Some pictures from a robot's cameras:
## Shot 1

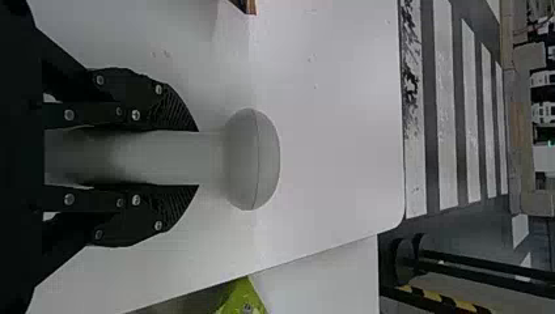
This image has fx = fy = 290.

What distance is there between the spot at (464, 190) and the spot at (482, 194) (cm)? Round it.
Around 65 cm.
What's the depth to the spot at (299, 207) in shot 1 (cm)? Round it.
Around 28 cm.
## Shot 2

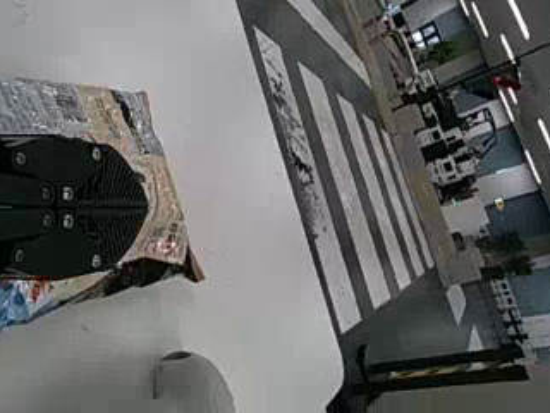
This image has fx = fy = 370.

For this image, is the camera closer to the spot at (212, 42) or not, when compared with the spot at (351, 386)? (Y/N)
Y.
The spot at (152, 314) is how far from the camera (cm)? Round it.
Around 30 cm.
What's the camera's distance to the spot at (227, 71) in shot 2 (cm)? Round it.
Around 54 cm.
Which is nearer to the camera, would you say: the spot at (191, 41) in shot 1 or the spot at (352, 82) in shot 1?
The spot at (191, 41) in shot 1.
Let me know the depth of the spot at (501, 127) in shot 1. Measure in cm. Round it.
Around 429 cm.
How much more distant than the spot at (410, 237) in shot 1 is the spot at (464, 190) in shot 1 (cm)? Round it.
Around 91 cm.
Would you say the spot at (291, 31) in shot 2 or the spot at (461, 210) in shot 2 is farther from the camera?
The spot at (461, 210) in shot 2.
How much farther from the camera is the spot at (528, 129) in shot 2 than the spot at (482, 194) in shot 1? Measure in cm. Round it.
730 cm.
